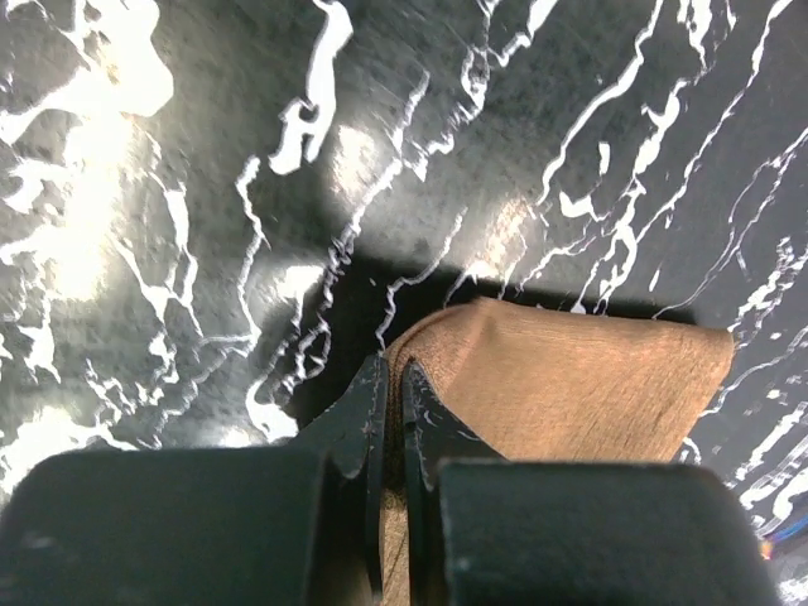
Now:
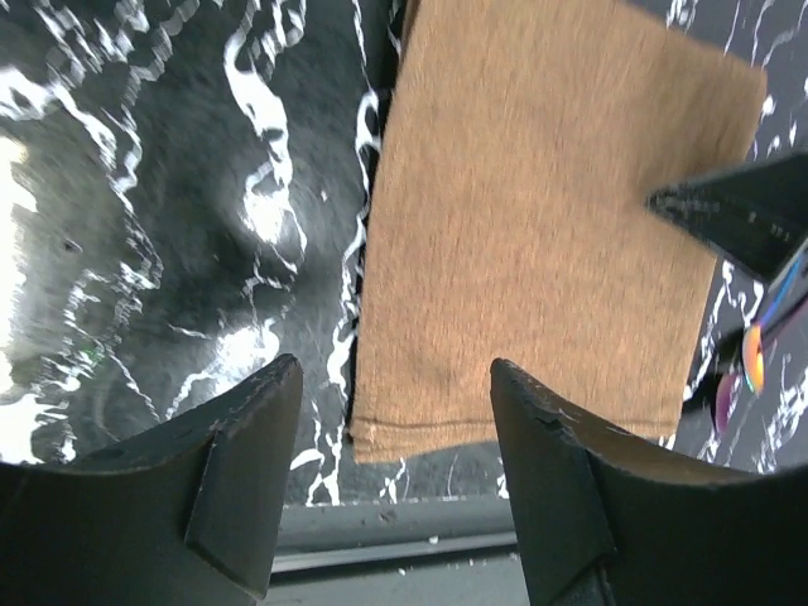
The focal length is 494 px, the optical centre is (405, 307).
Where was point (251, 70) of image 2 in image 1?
[270, 400]
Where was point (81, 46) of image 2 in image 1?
[121, 399]
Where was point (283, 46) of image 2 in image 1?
[303, 380]
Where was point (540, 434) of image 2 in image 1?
on the gripper
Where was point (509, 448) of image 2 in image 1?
on the gripper
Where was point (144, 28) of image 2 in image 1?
[175, 382]
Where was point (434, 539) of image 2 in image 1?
out of view
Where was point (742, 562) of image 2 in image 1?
on the gripper
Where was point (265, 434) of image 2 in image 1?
on the gripper
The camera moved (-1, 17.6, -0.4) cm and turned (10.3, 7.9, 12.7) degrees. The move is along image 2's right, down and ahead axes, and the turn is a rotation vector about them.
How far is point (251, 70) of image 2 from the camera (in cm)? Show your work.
Same point in image 1: (270, 400)
Lens distortion: small
Corrected for the turn = (270, 400) rotated by (-10.3, -7.9, -12.7) degrees = (221, 542)
Parallax in y = 542 - 70 = 472 px
Pixels from centre = 542 - 307 = 235 px
Depth = (focal length × move down - pixels from centre × move ahead) / parallax = (494 × 17.6 - 235 × (-0.4)) / 472 = (8694.4 - (-94)) / 472 = 8788.4 / 472 = 18.6 cm
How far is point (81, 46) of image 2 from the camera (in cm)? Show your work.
Same point in image 1: (121, 399)
Lens distortion: small
Corrected for the turn = (121, 399) rotated by (-10.3, -7.9, -12.7) degrees = (42, 589)
Parallax in y = 589 - 46 = 543 px
Pixels from centre = 589 - 307 = 282 px
Depth = (focal length × move down - pixels from centre × move ahead) / parallax = (494 × 17.6 - 282 × (-0.4)) / 543 = (8694.4 - (-112.8)) / 543 = 8807.2 / 543 = 16.2 cm
